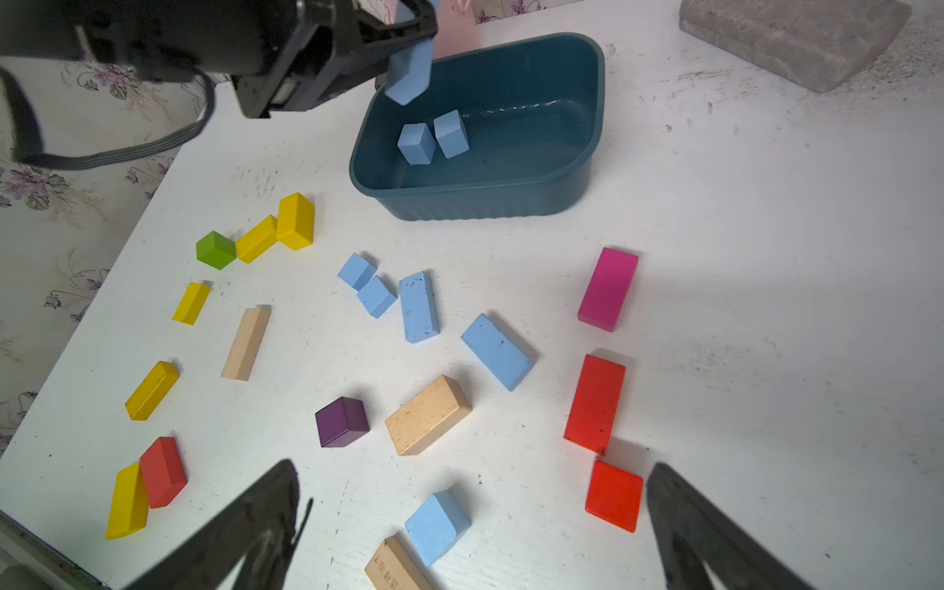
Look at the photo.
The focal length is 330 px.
1. In standard pixel coordinates, does the magenta block at (606, 288) have a smaller x-coordinate than the plain wooden block at (428, 414)?
(A) yes (B) no
(B)
2. A tool is carried from the lone cube at (438, 525) straight over to the magenta block at (606, 288). Does it head right or left in the picture?
(A) right (B) left
(A)
3. Is `depth(the lone cube at (438, 525)) - depth(the small cube at (356, 271))` negative or positive?
(A) positive (B) negative
(B)
